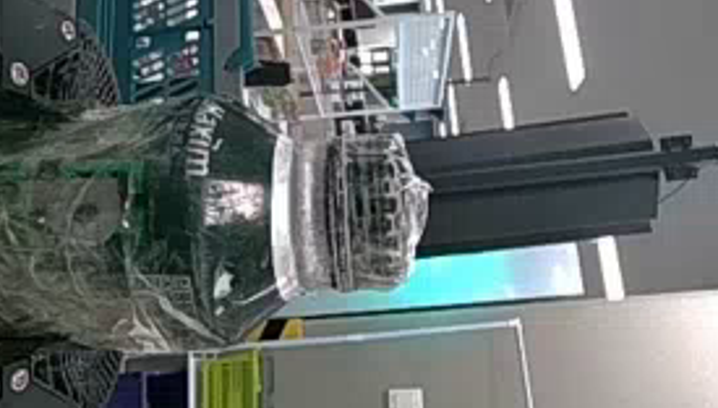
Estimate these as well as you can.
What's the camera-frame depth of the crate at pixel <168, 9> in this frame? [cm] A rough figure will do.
60 cm

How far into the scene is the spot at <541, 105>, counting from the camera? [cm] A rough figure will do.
509 cm

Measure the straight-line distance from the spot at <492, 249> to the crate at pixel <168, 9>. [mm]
1207 mm

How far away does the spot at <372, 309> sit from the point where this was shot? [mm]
2218 mm

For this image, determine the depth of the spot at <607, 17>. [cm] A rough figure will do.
397 cm

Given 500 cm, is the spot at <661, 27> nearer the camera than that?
yes

